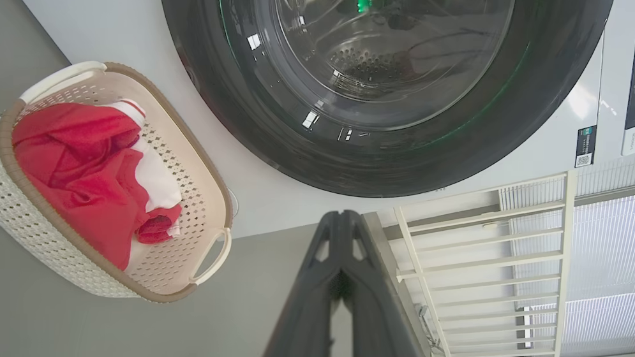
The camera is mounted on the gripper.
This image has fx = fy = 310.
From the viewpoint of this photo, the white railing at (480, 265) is 177.6 cm away.
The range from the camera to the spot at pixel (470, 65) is 37.4 cm.
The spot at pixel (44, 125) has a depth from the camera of 35.9 cm.
